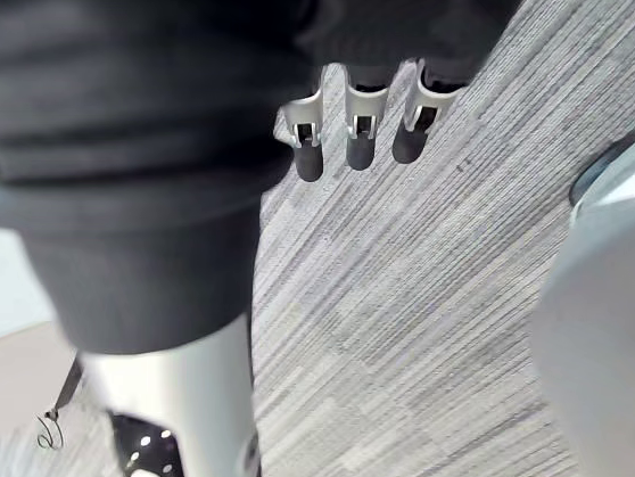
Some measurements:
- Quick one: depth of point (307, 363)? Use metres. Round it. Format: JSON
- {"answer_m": 0.78}
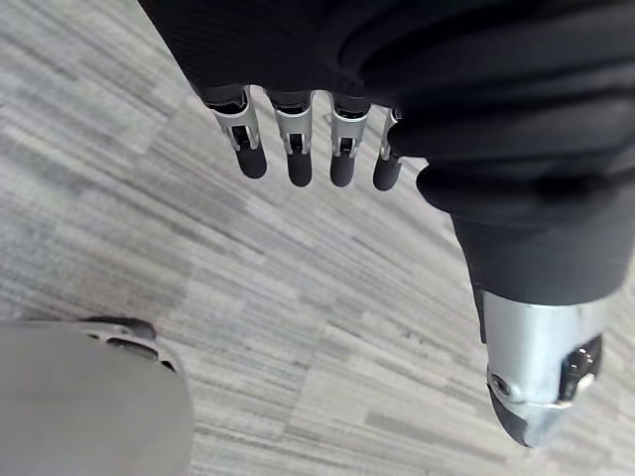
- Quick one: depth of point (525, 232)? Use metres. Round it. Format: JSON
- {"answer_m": 0.08}
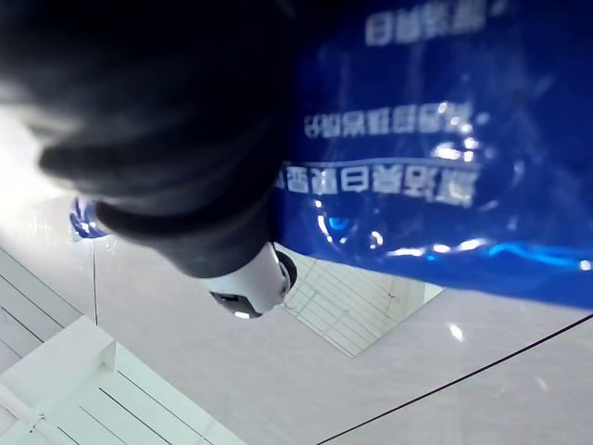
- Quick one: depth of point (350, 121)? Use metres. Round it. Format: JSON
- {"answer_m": 0.09}
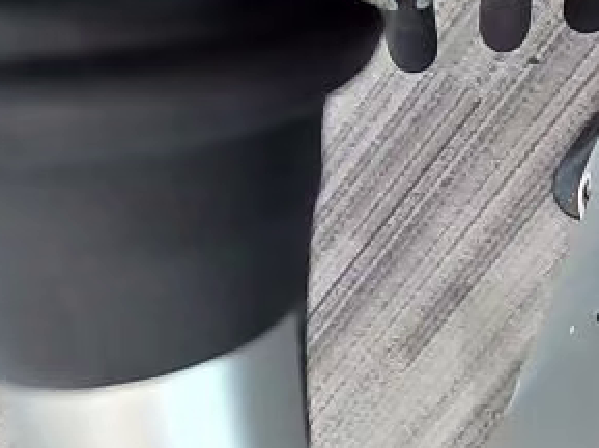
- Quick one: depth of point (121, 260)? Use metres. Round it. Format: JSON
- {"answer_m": 0.07}
